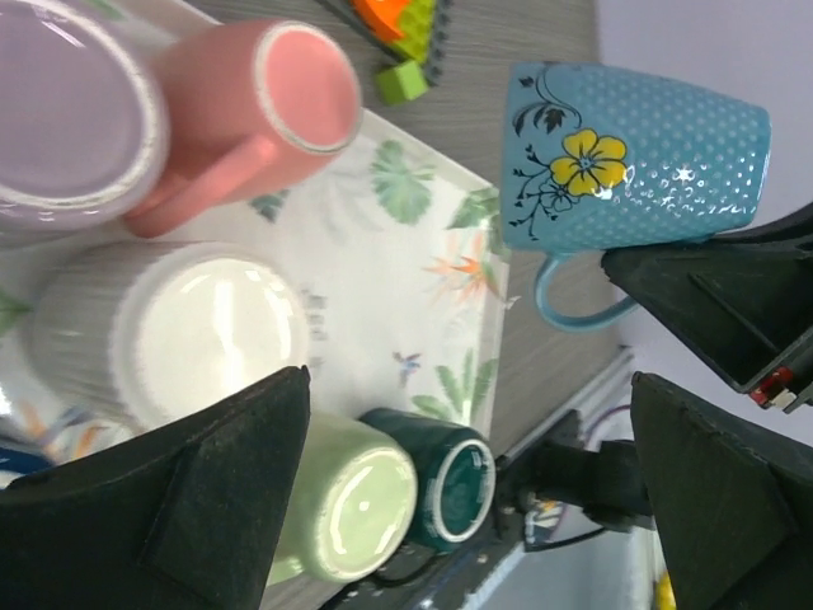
- If I drag the handle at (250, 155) straight toward the purple mug, which way does it move in the image, right or left?
A: right
B: left
- B
- Nudge the handle a little rightward in the picture: are the purple mug and the handle then closer together or further apart?
A: closer together
B: further apart
- B
